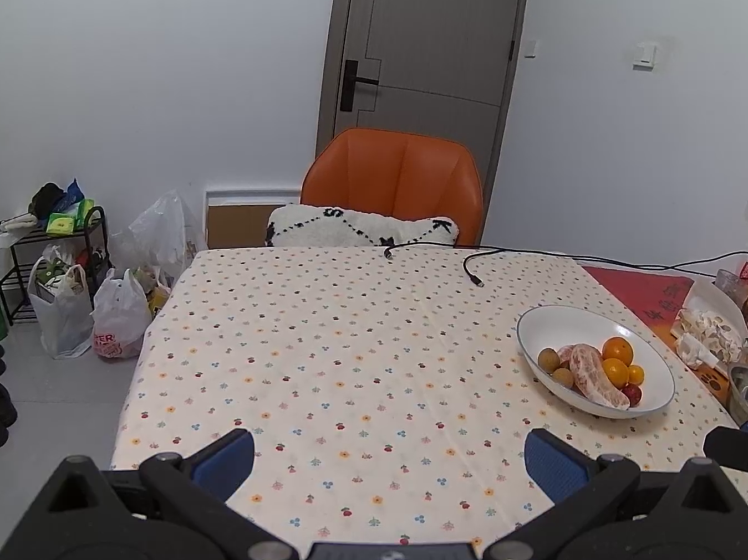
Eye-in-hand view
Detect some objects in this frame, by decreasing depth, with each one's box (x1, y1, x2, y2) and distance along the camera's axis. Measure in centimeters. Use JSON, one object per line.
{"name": "white plastic bag", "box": [110, 190, 207, 286], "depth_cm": 145.0}
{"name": "white plastic bag", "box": [42, 239, 84, 266], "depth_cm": 137.5}
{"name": "white plastic bag", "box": [27, 259, 93, 359], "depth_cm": 129.1}
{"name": "white plastic bag", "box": [93, 269, 152, 358], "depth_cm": 127.4}
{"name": "orange leather chair", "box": [301, 128, 483, 245], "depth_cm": 107.7}
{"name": "white patterned cushion", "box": [266, 204, 459, 247], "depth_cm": 98.0}
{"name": "white bowl", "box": [517, 305, 675, 419], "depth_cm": 50.4}
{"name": "orange fruit", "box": [602, 337, 634, 366], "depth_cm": 45.2}
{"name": "orange fruit", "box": [628, 364, 645, 386], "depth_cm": 43.9}
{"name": "orange fruit", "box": [602, 358, 629, 389], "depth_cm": 41.3}

